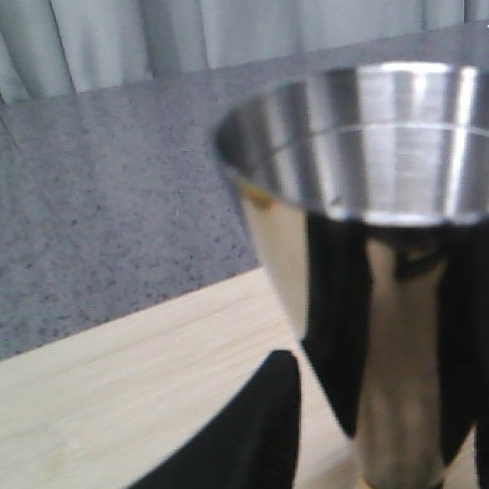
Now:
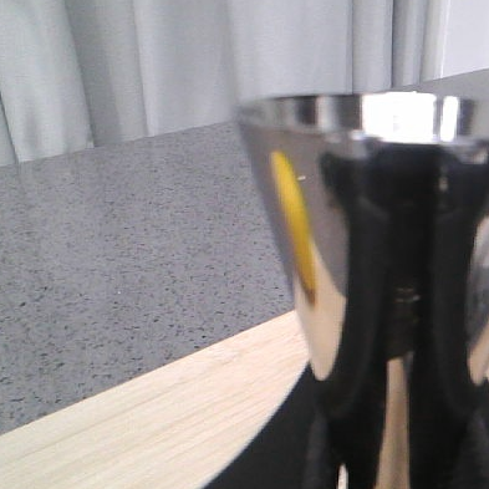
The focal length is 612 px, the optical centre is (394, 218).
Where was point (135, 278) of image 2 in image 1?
[194, 199]
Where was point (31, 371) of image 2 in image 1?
[80, 288]
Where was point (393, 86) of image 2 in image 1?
[465, 19]
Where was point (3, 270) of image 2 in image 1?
[54, 190]
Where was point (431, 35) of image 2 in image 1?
out of view
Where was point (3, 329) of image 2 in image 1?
[51, 246]
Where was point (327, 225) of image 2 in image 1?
moved
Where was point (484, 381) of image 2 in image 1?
on the gripper
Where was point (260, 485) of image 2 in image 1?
on the gripper
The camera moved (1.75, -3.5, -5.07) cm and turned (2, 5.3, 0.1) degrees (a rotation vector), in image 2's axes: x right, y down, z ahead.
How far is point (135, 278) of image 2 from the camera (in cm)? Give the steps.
Match in image 1: (194, 199)
Lens distortion: small
Without the rotation = (194, 199) rotated by (-2, -5.3, -0.1) degrees = (129, 220)
Disparity in y = 220 − 278 = -58 px
Pixels from centre = 220 − 218 = 2 px
Depth = (focal length × move down − pixels from centre × move ahead) ÷ disparity = (612 × (-3.5) − 2 × (-5.07)) ÷ (-58) = (-2142 − (-10.14)) ÷ (-58) = -2131.86 ÷ (-58) = 36.8 cm
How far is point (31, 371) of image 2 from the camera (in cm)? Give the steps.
Match in image 1: (80, 288)
Lens distortion: too large to triangulate
Depth ≈ 30.0 cm
